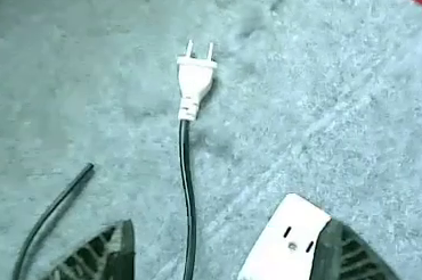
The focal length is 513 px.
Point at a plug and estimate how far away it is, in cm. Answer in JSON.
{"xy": [195, 74], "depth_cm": 30.4}
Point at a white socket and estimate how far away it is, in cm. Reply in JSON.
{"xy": [284, 255], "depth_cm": 24.5}
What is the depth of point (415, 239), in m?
0.281
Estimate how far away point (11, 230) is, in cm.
25.6
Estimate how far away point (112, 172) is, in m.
0.274
